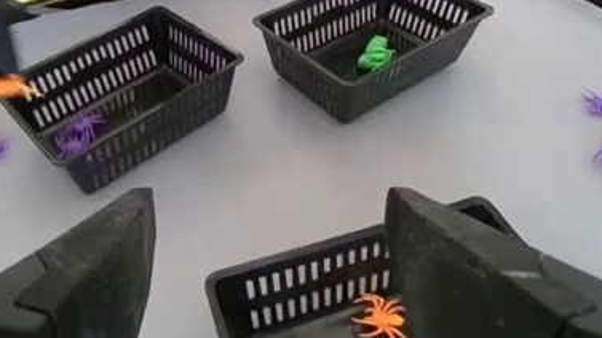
Between pixel (115, 300) and the tray at (262, 282), the one lying at greater depth is the tray at (262, 282).
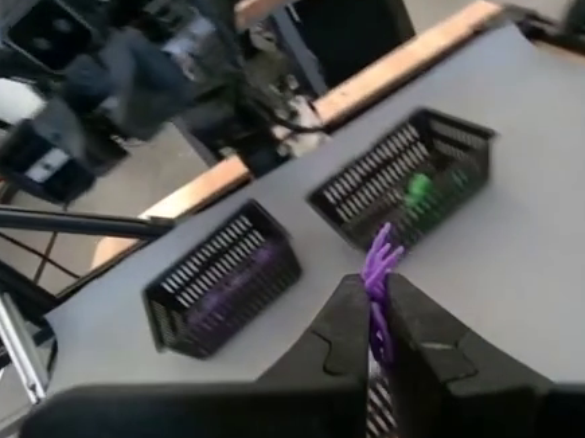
Between pixel (358, 26) and pixel (167, 98), the one lying at greater depth is pixel (358, 26).
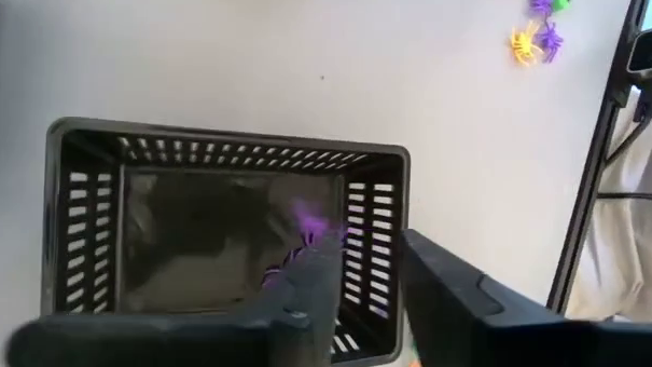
Between the purple spider at (308, 220) and pixel (511, 117), the one lying at greater depth is pixel (511, 117).
